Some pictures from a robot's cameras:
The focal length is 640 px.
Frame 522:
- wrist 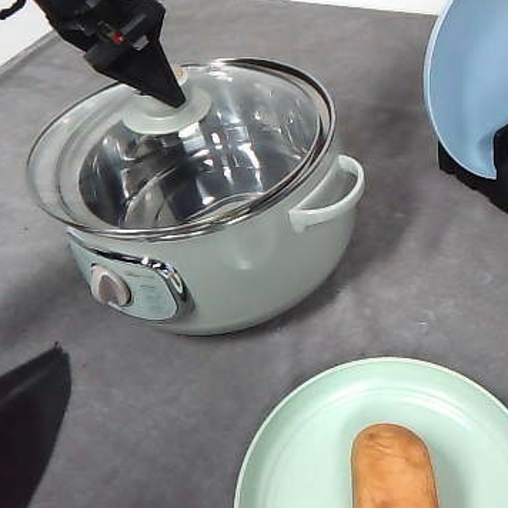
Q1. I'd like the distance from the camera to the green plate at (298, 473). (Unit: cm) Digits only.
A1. 45.2

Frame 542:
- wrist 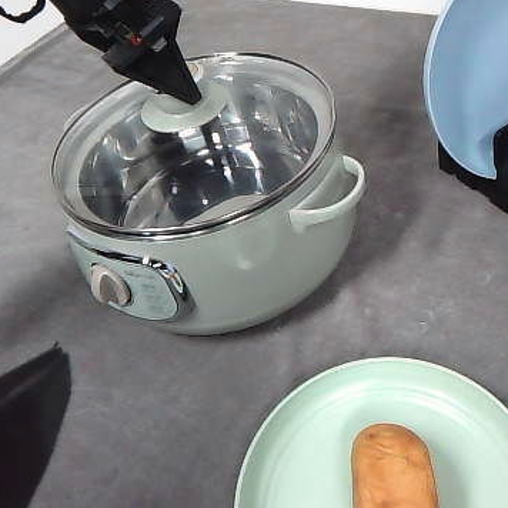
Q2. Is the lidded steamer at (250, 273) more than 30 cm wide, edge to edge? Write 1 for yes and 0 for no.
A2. 0

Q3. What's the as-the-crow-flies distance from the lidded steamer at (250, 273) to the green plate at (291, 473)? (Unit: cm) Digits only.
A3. 14.4

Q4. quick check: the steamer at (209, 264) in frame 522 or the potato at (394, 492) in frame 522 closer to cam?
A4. potato

